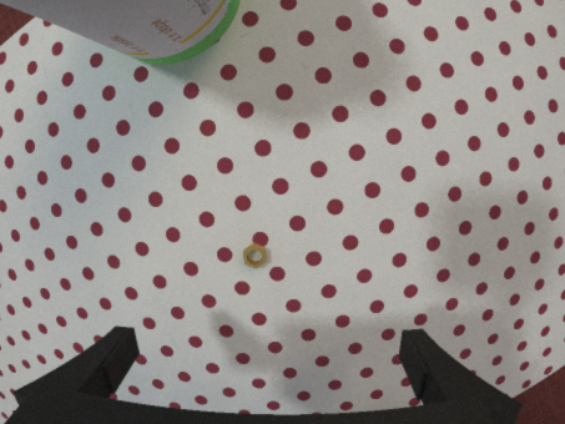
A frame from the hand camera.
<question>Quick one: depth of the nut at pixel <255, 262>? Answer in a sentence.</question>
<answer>In camera coordinates, the nut at pixel <255, 262> has a depth of 16.6 cm.</answer>
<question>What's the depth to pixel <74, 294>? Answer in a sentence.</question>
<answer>From the viewpoint of this photo, pixel <74, 294> is 17.5 cm away.</answer>
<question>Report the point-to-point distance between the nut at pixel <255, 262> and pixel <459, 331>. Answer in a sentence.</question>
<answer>Taking depth into account, the nut at pixel <255, 262> and pixel <459, 331> are 11.6 cm apart.</answer>
